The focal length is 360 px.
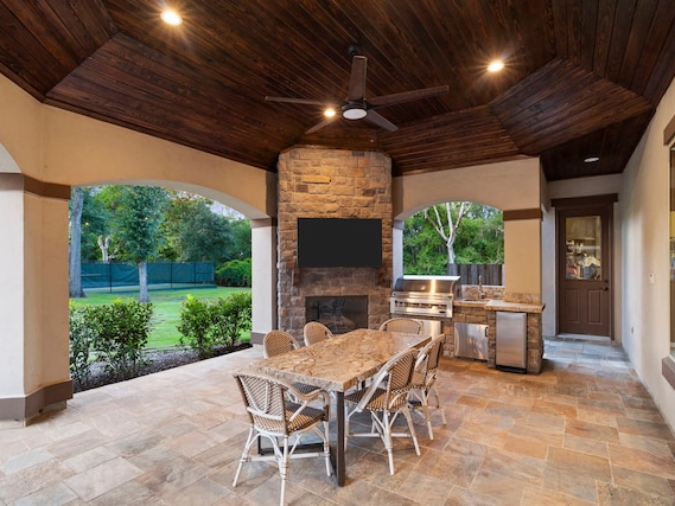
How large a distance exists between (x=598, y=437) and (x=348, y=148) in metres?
4.68

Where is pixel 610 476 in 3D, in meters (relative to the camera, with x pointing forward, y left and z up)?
(2.58, -1.91, -1.57)

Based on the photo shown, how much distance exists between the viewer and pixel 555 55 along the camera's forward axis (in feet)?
11.4

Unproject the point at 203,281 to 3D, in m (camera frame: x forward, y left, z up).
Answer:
(14.84, 5.61, -1.19)

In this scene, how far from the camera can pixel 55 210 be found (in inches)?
139

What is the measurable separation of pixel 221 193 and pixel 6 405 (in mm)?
3360

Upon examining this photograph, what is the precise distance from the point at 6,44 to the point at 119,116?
3.93ft

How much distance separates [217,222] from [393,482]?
13.8 m

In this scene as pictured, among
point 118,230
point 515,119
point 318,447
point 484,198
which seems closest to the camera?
point 318,447

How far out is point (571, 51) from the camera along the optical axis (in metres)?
3.32

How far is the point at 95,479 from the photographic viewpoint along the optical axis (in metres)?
2.47

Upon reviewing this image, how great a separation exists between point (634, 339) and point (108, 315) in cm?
739

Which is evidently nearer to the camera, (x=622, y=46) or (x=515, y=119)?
(x=622, y=46)

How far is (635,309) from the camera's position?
5.24 metres

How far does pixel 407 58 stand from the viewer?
11.9 ft

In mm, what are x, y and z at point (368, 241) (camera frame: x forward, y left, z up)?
(5734, -485, 188)

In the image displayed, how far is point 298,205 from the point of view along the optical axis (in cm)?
565

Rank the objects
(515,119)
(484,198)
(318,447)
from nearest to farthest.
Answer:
(318,447), (515,119), (484,198)

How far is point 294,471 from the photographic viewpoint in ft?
8.56

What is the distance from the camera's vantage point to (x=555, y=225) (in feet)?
24.0

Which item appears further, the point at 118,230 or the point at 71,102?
the point at 118,230

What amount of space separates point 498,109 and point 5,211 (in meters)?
5.46

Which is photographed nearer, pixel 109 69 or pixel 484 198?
pixel 109 69
